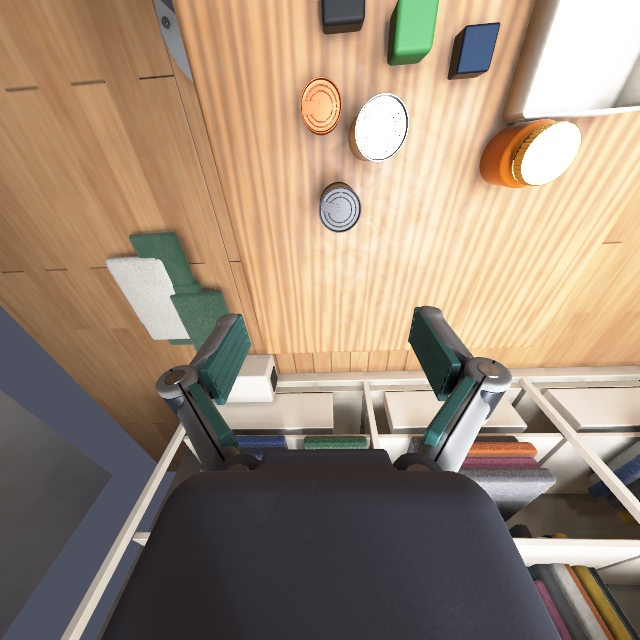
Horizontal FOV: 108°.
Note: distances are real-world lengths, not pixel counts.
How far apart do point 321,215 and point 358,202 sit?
5.6 cm

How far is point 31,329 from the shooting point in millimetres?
1521

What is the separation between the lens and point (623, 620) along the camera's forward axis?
38.29 inches

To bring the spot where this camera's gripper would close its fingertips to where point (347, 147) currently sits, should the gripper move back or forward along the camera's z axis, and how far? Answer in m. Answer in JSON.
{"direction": "forward", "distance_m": 0.219}

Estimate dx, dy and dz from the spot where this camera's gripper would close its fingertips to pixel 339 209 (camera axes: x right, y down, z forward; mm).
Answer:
(24, -165, 200)

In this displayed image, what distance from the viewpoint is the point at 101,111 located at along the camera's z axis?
2.906 feet

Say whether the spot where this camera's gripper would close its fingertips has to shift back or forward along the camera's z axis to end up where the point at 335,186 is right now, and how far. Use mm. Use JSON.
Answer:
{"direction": "forward", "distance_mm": 195}

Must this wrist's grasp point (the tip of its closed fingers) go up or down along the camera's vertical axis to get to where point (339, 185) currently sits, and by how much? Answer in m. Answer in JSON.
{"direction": "up", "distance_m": 0.200}

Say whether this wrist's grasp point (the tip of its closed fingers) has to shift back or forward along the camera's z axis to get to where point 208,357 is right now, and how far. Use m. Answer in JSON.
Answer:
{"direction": "back", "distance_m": 0.033}

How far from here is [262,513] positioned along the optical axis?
0.045 metres

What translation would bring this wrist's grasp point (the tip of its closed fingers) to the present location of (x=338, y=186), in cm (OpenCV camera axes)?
(2.1, -18.7, 18.1)

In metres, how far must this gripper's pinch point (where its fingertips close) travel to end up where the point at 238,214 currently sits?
0.371

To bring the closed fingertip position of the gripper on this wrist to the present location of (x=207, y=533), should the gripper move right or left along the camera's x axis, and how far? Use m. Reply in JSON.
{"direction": "left", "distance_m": 0.025}

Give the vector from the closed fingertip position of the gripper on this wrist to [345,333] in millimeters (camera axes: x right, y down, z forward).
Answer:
(58, 29, 427)

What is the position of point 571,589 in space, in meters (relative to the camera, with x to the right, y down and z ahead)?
(1.095, 1.173, 1.003)

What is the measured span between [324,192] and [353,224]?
0.069m

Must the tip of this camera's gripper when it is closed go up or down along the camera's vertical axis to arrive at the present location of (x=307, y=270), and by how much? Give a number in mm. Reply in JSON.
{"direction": "up", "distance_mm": 105}

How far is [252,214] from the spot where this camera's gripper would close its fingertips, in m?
0.361

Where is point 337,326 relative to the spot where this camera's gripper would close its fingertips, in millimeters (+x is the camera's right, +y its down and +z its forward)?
(38, 12, 416)

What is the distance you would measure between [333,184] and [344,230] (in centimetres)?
8.0
